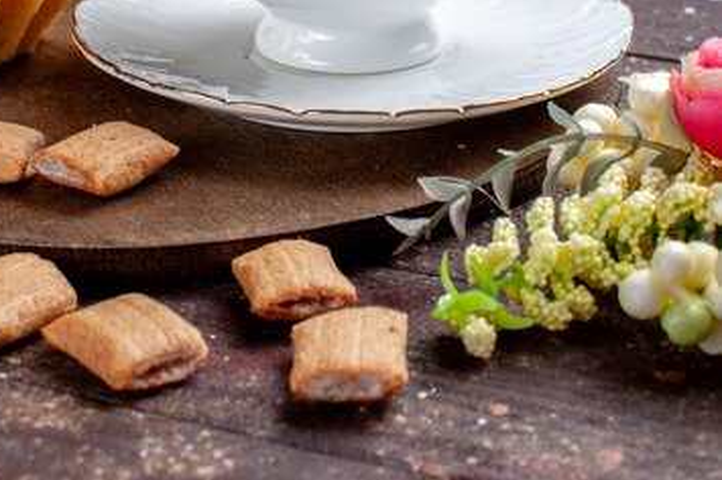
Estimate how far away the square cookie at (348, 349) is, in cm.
54.3
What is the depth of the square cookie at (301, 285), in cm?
57.3
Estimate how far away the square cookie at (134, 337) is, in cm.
55.1
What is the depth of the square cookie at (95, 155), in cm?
61.5
